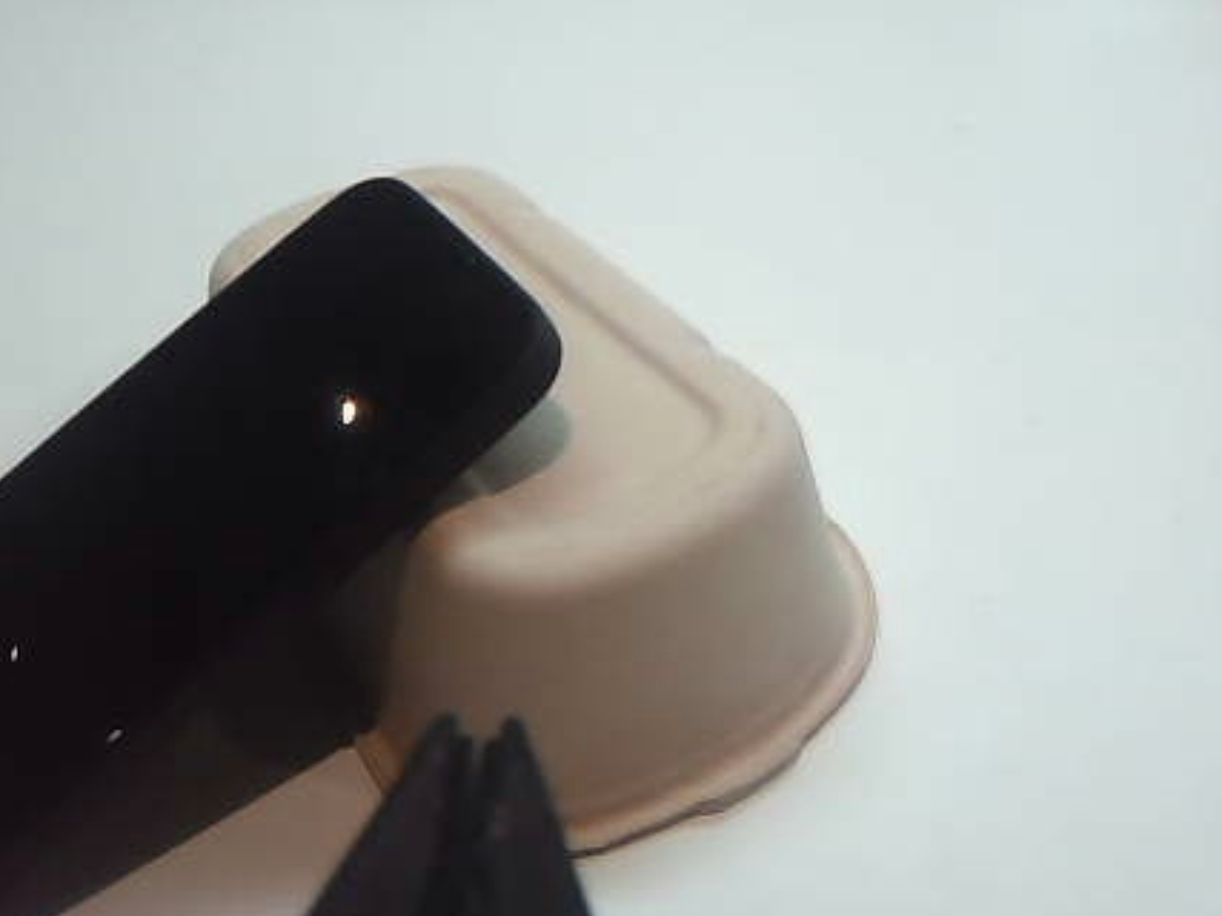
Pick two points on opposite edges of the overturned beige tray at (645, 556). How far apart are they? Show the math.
Real size: about 11.3 cm
Edges: (609, 847), (645, 290)
Apparent size = sqrt((645 - 609)^2 + (847 - 290)^2) = 558 px
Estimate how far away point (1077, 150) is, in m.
0.443
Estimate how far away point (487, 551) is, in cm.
22.8
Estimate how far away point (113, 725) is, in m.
0.217
